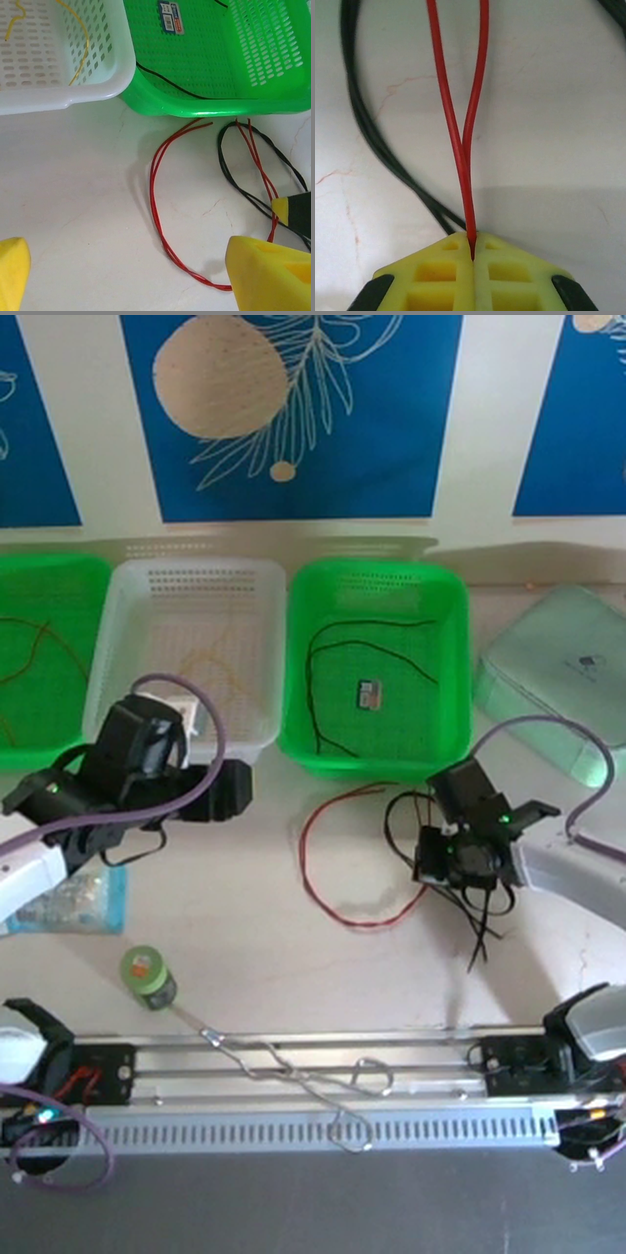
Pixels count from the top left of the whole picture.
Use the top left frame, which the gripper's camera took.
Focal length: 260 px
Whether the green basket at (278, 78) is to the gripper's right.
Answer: Yes.
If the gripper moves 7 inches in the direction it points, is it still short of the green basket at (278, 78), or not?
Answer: Yes.
